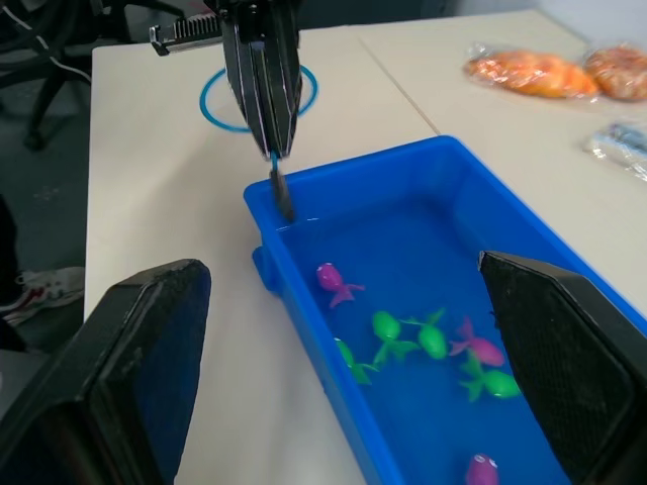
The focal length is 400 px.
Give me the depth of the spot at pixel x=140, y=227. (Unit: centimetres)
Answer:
~35.8 cm.
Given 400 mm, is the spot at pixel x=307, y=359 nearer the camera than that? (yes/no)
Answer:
Yes.
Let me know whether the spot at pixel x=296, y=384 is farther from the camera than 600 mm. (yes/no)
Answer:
No.
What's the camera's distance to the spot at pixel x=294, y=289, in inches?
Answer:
~9.2 in.
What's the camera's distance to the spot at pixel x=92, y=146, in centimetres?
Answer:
~42.5 cm.
